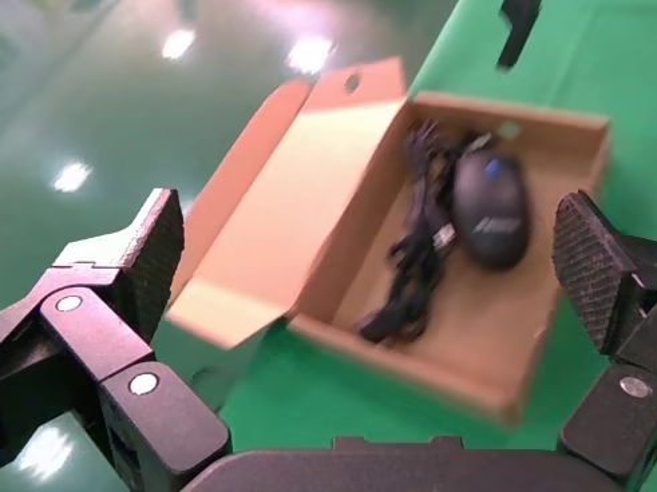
Edge to edge, the black mouse spans six centimetres.
The actual distance between the box at x=295, y=221 and the black mouse at x=491, y=197 is close to twenty-one centimetres.
The distance between the lens and the black mouse is forty-five centimetres.
The longest visible dimension of the black mouse is ten centimetres.
